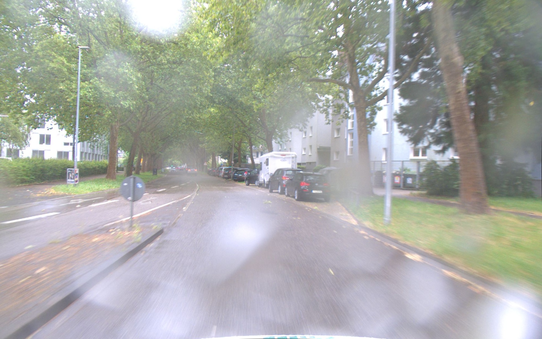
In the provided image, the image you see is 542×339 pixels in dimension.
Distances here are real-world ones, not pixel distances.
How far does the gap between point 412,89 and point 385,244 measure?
17.9 m

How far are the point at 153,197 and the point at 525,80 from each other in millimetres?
18021

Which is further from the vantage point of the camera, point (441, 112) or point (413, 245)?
point (441, 112)

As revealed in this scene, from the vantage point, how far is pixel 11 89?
106 ft

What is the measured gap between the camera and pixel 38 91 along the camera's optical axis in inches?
1307

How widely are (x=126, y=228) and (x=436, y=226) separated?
292 inches

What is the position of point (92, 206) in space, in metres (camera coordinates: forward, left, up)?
(16.84, 6.76, -1.39)

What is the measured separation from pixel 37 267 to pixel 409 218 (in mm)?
9582

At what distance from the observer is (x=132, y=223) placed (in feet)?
36.4

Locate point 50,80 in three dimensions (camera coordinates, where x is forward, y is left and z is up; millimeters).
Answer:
(34862, 17232, 6261)

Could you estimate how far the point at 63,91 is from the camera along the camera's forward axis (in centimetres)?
3473

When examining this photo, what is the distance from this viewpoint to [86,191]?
85.3 feet

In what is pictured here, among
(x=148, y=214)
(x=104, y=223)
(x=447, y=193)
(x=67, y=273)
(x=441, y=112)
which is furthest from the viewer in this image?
(x=441, y=112)

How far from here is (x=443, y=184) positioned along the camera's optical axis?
986 inches

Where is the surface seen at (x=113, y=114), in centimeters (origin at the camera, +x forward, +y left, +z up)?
(3326, 1181, 361)

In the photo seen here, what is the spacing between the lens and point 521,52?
2142 centimetres

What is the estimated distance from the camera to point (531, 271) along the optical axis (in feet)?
20.5

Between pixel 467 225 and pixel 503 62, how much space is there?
45.1 feet

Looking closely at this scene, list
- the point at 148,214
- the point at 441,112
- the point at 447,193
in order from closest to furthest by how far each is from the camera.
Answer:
the point at 148,214, the point at 447,193, the point at 441,112

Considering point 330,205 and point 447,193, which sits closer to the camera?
point 330,205

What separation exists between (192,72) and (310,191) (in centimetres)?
2052

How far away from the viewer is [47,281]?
17.7 feet
